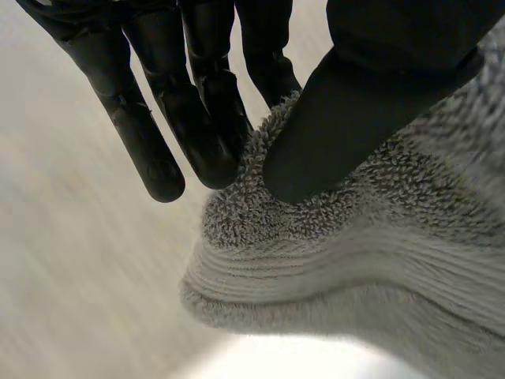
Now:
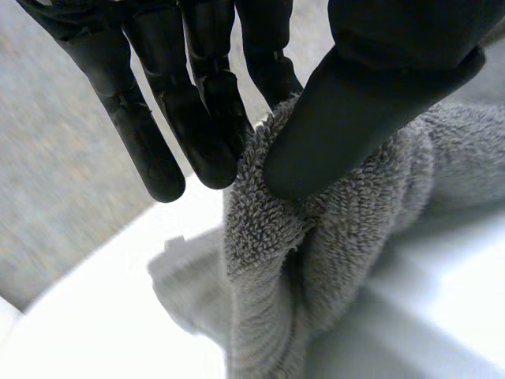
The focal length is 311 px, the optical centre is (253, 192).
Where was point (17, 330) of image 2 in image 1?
out of view
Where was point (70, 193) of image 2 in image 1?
[100, 336]
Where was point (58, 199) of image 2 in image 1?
[85, 344]
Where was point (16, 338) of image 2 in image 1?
out of view
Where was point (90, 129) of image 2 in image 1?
[136, 264]
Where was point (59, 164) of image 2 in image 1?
[95, 303]
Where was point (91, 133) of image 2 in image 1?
[136, 268]
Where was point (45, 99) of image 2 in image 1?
[95, 230]
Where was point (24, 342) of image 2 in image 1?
out of view
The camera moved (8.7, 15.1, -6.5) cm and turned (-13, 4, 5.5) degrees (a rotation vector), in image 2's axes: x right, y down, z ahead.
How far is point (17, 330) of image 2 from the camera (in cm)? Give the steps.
Same point in image 1: out of view, so can't triangulate
Estimated depth ≈ 52.8 cm
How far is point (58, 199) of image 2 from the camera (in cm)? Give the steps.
Same point in image 1: (85, 344)
Lens distortion: small
Corrected for the turn = (85, 344) rotated by (13, -4, -5.5) degrees = (83, 283)
Parallax in y = 283 − 199 = 84 px
Pixels from centre = 283 − 192 = 91 px
Depth = (focal length × move down − pixels from centre × move ahead) / parallax = (311 × 15.1 − 91 × (-6.5)) / 84 = (4696.1 − (-591.5)) / 84 = 5287.6 / 84 = 62.9 cm
